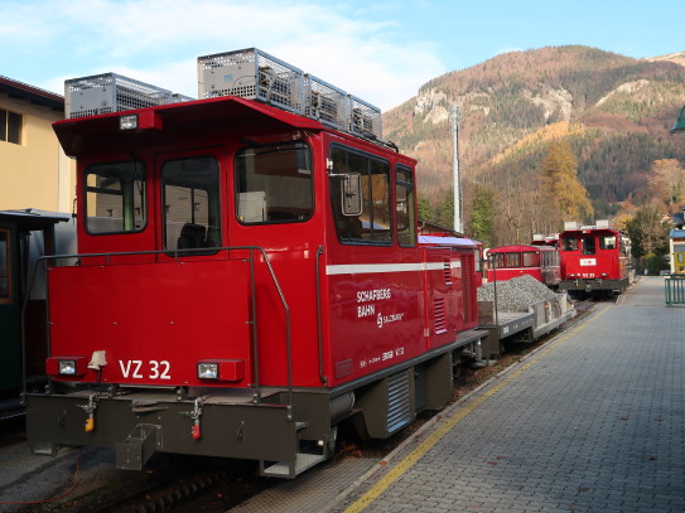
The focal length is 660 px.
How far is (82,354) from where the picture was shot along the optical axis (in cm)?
549

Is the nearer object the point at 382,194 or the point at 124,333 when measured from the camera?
the point at 124,333

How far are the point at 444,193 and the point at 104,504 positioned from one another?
69.1 meters

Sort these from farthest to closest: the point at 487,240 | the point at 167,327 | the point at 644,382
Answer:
the point at 487,240 > the point at 644,382 > the point at 167,327

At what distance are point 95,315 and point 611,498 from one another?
4.44 m

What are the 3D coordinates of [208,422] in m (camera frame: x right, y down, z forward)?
(-0.99, 1.23, 4.89)

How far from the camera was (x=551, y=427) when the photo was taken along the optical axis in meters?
7.64

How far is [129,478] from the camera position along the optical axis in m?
6.33

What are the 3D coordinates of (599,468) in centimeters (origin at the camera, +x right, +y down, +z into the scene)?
(235, 194, 616)

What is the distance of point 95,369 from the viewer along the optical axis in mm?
5403

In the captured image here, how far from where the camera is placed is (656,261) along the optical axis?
61036 millimetres

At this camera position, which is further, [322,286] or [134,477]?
[134,477]

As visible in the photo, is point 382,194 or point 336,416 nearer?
point 336,416

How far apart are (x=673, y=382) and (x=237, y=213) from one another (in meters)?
7.89

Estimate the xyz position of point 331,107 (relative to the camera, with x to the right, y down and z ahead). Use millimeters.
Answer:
(-106, -1392, 6136)

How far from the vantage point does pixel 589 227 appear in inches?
1165

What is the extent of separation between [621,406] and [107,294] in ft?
21.7

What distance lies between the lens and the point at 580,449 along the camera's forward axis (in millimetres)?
6762

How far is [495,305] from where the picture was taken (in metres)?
11.7

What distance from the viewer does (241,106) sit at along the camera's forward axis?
5.01 m

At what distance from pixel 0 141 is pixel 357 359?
16678mm

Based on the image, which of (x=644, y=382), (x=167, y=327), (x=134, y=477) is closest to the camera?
(x=167, y=327)

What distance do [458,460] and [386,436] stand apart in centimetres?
72
